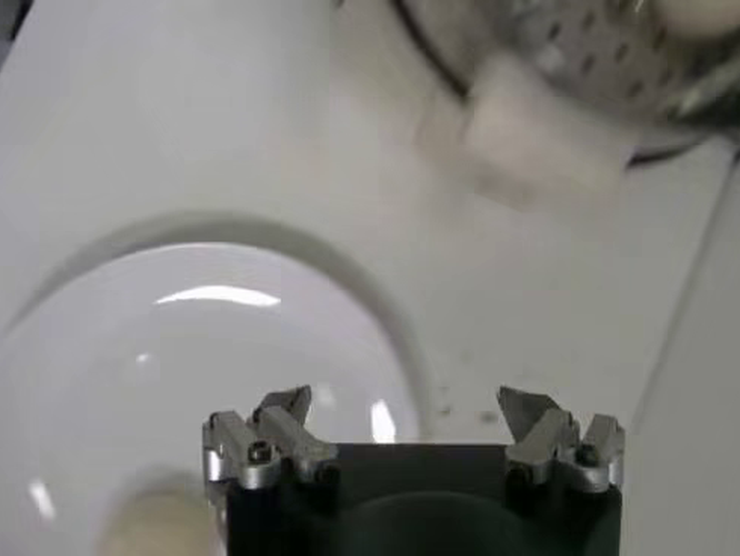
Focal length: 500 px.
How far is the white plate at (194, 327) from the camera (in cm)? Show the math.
Real size ≈ 17.8 cm
Opposite edges: (115, 260), (194, 482)
Size in the image = √((194 - 115)² + (482 - 260)²) = 236 px
Distance from the camera = focal length × real size / size in the image = 500 × 17.8 / 236 = 37.7 cm
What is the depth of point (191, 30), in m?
0.368
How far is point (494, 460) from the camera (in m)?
0.158
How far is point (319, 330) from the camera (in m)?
0.388
